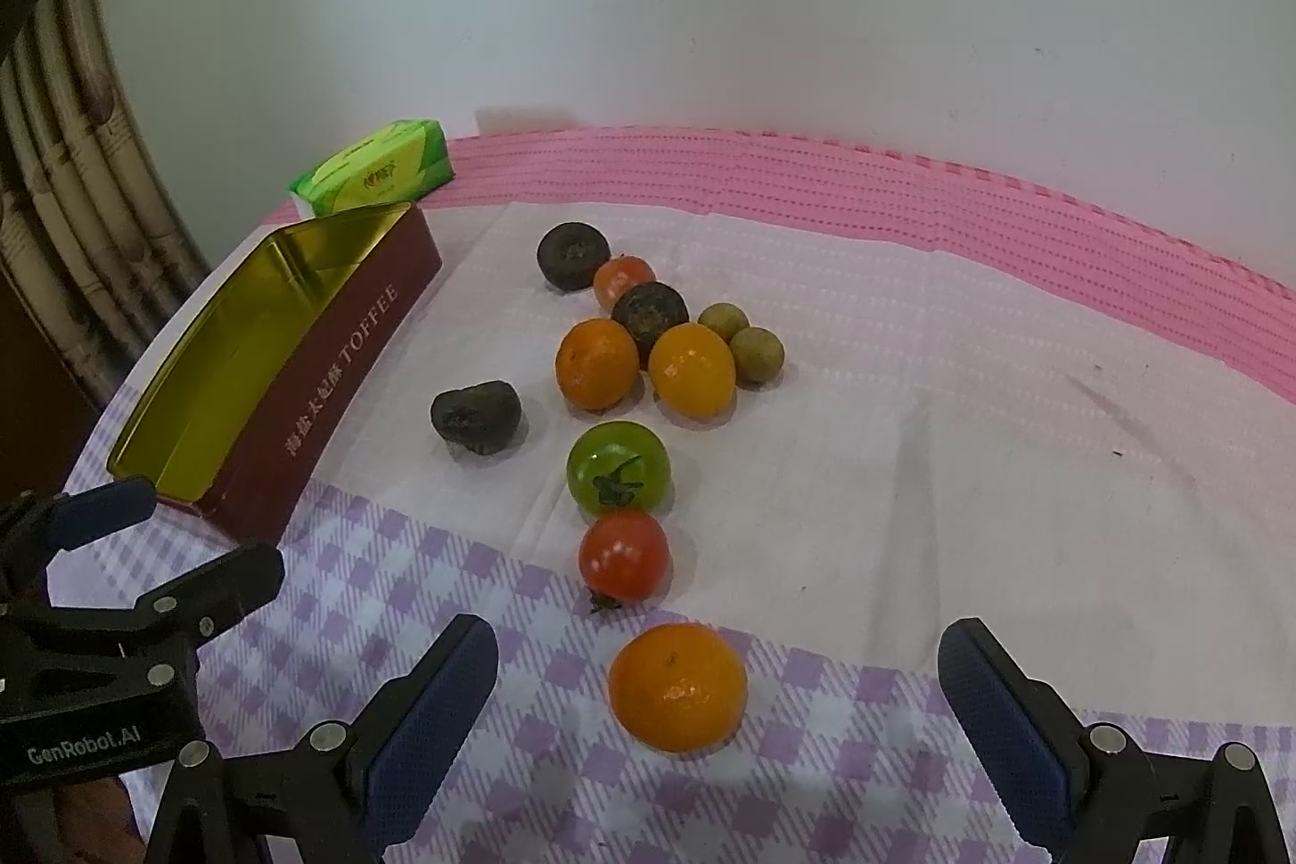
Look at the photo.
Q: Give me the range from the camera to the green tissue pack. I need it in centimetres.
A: ~35.9 centimetres
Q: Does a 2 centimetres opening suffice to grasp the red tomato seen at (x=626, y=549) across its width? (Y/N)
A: N
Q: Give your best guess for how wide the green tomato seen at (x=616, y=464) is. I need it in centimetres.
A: ~3.6 centimetres
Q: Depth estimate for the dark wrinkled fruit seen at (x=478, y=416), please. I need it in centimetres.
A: ~20.9 centimetres
